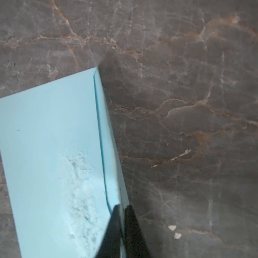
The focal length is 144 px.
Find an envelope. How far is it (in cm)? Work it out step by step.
Location: (51, 145)
Edge pixels: (9, 195), (120, 163)
Size in the image = √((120 − 9)² + (195 − 163)²) = 116 px
Real size ≈ 11.1 cm
Distance from the camera = focal length × real size / size in the image = 144 × 11.1 / 116 = 13.8 cm
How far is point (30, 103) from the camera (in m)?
0.136
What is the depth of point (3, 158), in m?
0.139
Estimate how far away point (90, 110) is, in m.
0.128
